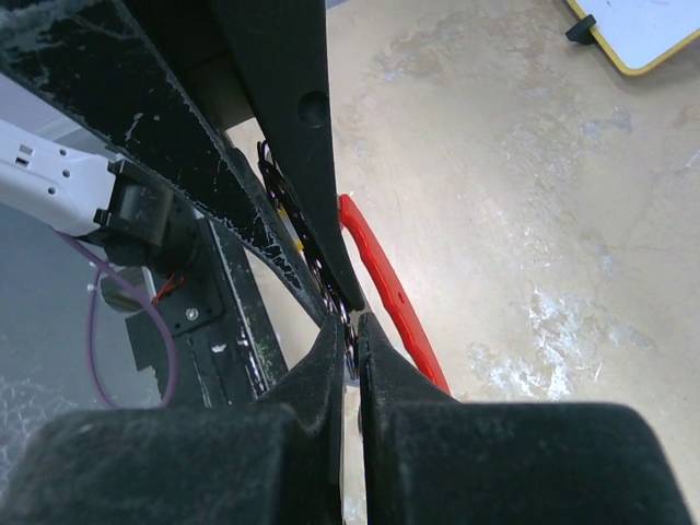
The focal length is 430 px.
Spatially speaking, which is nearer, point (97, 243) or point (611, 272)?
point (97, 243)

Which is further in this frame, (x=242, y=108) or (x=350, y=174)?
(x=350, y=174)

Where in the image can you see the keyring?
(383, 282)

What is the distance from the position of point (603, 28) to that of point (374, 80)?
0.27 metres

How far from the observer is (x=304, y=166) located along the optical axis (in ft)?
0.35

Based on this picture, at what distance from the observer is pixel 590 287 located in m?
0.43

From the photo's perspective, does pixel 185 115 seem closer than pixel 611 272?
Yes

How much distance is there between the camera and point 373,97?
0.55 metres

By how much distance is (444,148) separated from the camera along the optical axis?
510mm

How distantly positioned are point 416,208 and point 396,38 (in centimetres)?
25.3

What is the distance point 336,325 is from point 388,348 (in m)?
0.02

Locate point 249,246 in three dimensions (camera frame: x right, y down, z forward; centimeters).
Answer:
(-2.9, -0.6, 11.8)

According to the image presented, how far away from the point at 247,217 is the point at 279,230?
12mm

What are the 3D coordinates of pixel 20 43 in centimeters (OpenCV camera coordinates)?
(-4.9, -3.2, 6.1)

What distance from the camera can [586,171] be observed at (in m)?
0.47

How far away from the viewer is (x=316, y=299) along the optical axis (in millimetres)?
141

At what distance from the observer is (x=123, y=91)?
75mm

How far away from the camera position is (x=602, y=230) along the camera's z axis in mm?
449
